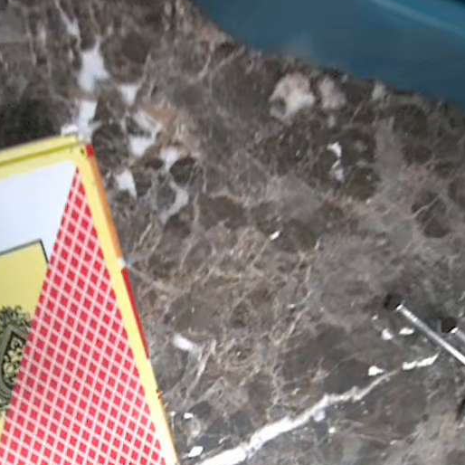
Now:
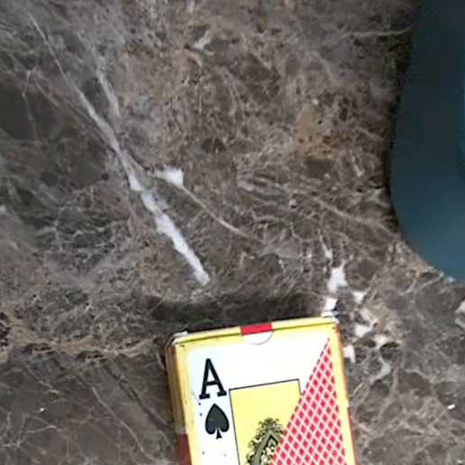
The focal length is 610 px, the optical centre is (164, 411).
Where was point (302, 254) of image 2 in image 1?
[31, 34]
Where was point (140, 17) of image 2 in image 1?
out of view
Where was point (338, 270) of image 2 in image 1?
[93, 55]
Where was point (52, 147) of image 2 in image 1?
out of view
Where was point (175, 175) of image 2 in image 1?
out of view
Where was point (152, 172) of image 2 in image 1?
out of view
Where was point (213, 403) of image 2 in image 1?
out of view
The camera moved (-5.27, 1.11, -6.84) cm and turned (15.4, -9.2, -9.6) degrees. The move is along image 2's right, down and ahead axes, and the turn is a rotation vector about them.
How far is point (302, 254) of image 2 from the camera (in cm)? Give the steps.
Same point in image 1: (31, 34)
Lens distortion: small, but non-square pixels can throw off triangulation
Depth ≈ 25.3 cm
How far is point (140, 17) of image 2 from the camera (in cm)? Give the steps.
Same point in image 1: out of view, so can't triangulate
Depth ≈ 24.2 cm
